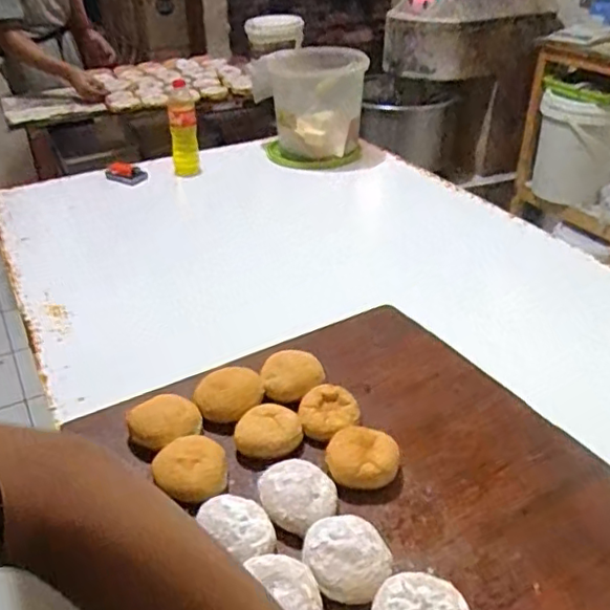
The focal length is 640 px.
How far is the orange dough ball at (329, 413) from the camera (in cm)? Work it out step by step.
Endpoints: (302, 429), (355, 398)
Physical size ≈ 8.1 cm
Size in pixels = √((355 - 302)² + (429 - 398)²) = 61 px
Depth = focal length × physical size / size in pixels = 640 × 8.1 / 61 = 85.0 cm
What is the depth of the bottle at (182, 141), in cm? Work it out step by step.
Endpoints: (181, 106), (187, 177)
Physical size ≈ 17.8 cm
Size in pixels = √((187 - 181)² + (177 - 106)²) = 71 px
Depth = focal length × physical size / size in pixels = 640 × 17.8 / 71 = 160.5 cm
